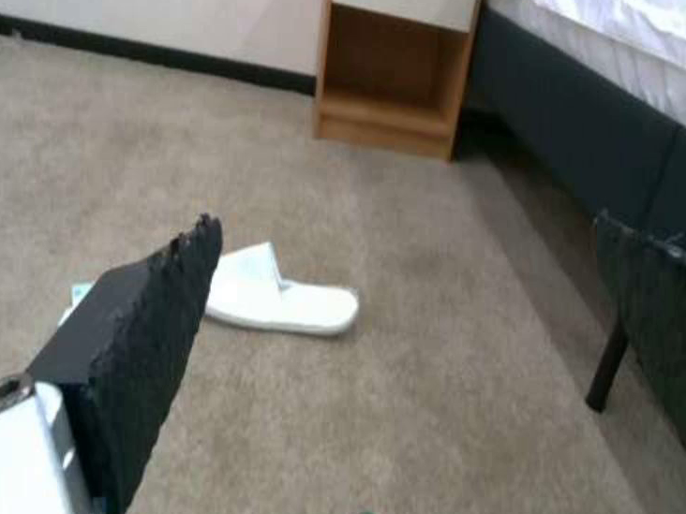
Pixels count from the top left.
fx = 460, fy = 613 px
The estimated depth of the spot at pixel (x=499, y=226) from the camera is 1.070 m.
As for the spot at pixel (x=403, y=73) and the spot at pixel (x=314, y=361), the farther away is the spot at pixel (x=403, y=73).
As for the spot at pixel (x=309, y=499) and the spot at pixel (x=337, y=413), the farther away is the spot at pixel (x=337, y=413).
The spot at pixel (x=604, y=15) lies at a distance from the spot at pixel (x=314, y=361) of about 0.586 m.
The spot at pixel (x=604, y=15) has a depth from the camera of 0.659 m.
